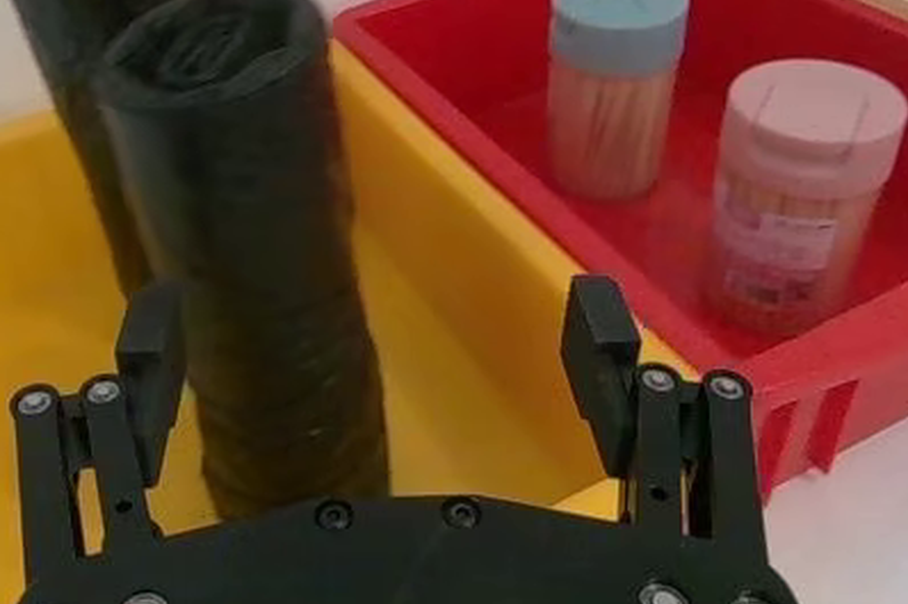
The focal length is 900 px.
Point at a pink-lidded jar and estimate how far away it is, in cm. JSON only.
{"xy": [815, 126], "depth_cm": 26.2}
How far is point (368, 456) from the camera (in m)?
0.232
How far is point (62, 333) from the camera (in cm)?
34.9
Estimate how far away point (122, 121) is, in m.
0.159
